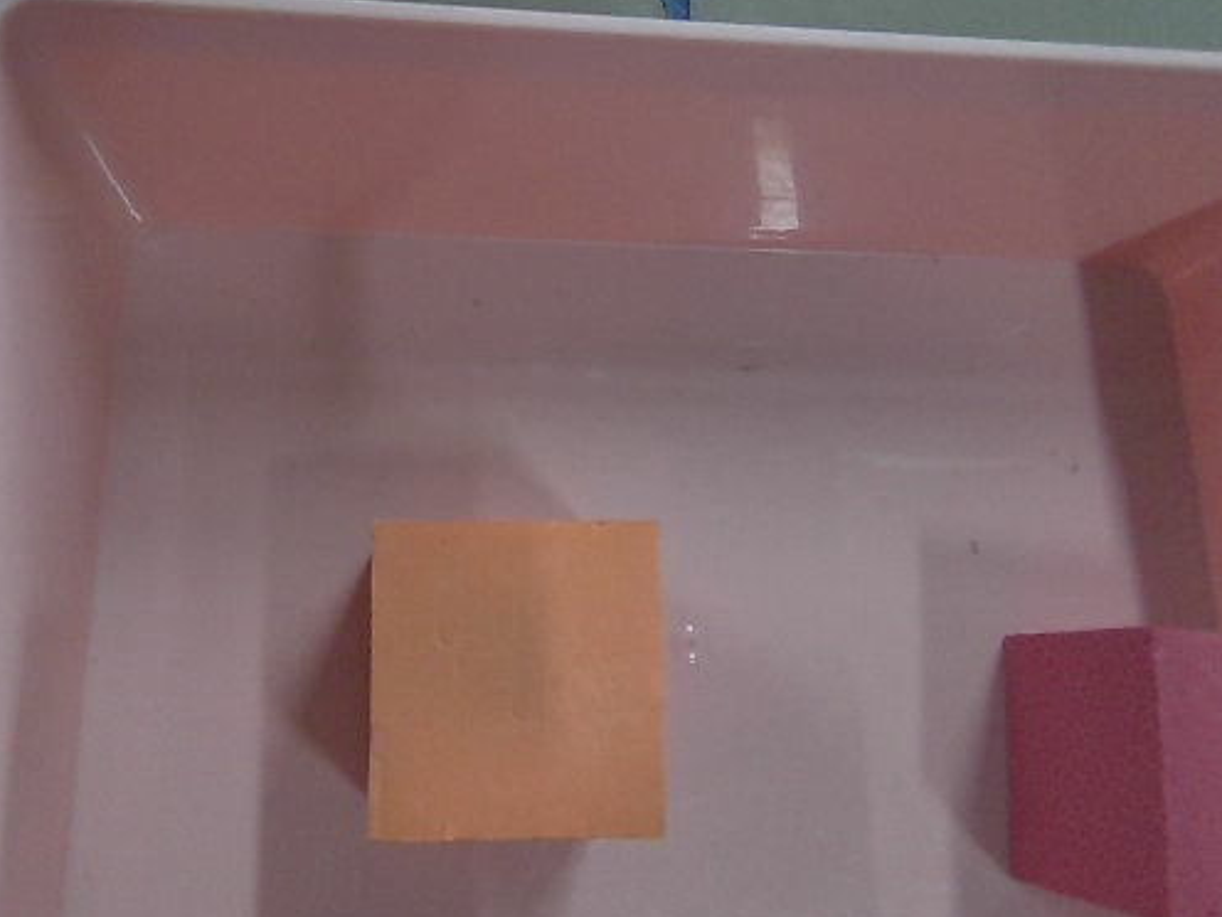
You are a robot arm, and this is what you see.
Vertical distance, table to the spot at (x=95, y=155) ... 4.5 cm
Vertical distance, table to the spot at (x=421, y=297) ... 0.0 cm
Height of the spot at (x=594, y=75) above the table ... 8.8 cm
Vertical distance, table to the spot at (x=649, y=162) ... 5.0 cm
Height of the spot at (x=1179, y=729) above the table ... 6.0 cm
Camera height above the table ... 30.6 cm
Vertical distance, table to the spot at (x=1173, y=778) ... 6.0 cm
